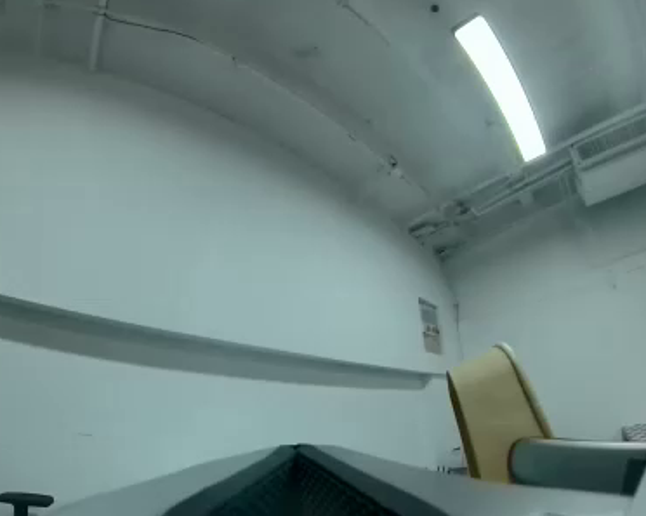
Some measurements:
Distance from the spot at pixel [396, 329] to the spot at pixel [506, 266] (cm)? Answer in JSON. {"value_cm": 176.2}
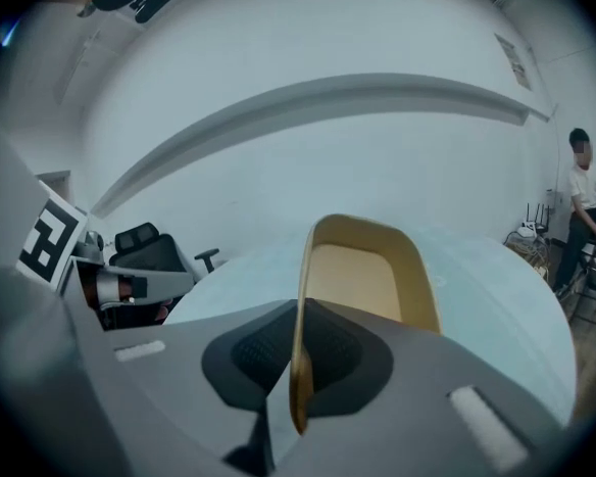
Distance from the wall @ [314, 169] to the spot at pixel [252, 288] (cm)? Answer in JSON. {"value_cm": 66.0}
